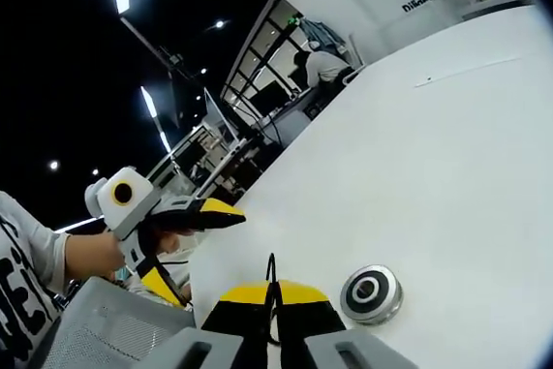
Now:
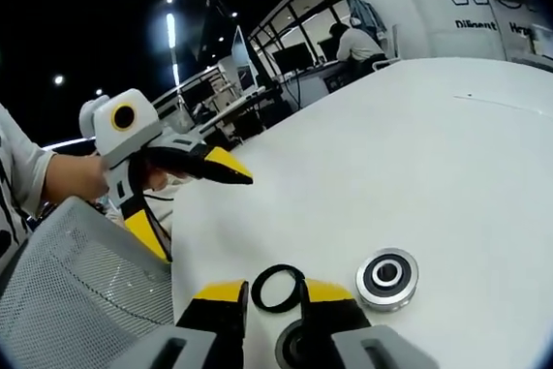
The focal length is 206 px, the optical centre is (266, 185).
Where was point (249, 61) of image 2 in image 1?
[223, 118]
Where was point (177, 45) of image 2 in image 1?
[158, 115]
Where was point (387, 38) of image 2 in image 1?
[348, 49]
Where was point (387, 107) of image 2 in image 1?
[358, 123]
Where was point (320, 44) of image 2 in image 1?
[290, 76]
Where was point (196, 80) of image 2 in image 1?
[185, 143]
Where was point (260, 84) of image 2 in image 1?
[240, 137]
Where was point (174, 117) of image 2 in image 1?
[175, 183]
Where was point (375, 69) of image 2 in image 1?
[346, 84]
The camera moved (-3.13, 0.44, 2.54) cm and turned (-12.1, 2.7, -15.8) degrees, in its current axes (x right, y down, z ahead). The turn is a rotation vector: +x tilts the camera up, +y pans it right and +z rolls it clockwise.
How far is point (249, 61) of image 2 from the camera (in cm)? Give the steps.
Match in image 1: (223, 118)
Lens distortion: too large to triangulate
Depth by eye ≈ 61.2 cm
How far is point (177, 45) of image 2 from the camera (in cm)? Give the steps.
Match in image 1: (158, 115)
Lens distortion: too large to triangulate
Depth by eye ≈ 275.0 cm
